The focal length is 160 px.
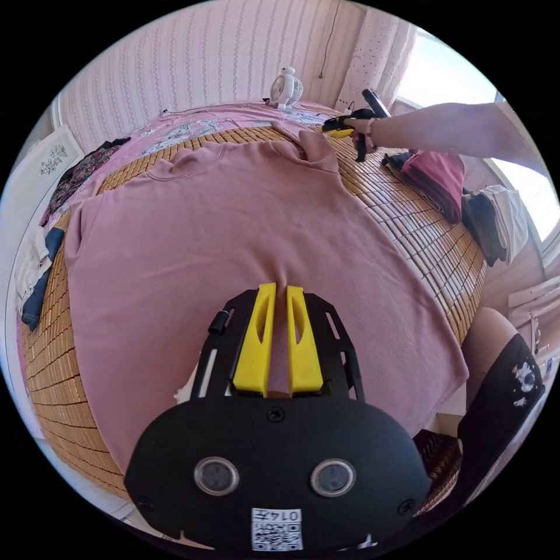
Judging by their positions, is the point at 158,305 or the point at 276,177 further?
the point at 276,177

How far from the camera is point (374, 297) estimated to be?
0.162m

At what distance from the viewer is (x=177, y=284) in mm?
145

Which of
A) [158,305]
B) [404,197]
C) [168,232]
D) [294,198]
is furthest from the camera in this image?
[404,197]

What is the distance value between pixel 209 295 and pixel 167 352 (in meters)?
0.067

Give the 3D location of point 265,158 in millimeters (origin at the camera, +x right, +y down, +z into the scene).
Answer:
(-32, -233, 250)

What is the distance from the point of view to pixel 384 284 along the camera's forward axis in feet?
0.554

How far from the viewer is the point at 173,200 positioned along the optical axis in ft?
0.626

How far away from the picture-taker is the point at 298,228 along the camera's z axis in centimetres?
19.1

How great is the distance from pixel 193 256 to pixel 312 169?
0.796 feet

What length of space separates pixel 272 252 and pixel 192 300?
94mm

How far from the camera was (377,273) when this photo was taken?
0.175m

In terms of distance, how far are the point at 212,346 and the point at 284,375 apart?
3.04 inches

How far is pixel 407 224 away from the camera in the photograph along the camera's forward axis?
23.3 cm

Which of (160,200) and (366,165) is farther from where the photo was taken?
(366,165)

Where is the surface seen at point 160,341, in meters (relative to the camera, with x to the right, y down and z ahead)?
(-0.113, 0.052, 0.121)

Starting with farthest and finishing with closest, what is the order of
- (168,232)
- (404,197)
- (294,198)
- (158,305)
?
(404,197) > (294,198) > (168,232) > (158,305)

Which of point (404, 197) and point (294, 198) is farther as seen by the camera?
point (404, 197)

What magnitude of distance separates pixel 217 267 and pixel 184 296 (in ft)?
0.142

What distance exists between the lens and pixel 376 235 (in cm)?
19.9

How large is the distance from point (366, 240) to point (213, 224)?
19.6cm

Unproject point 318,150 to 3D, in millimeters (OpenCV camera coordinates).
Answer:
(72, -269, 257)

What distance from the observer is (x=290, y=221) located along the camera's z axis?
195mm
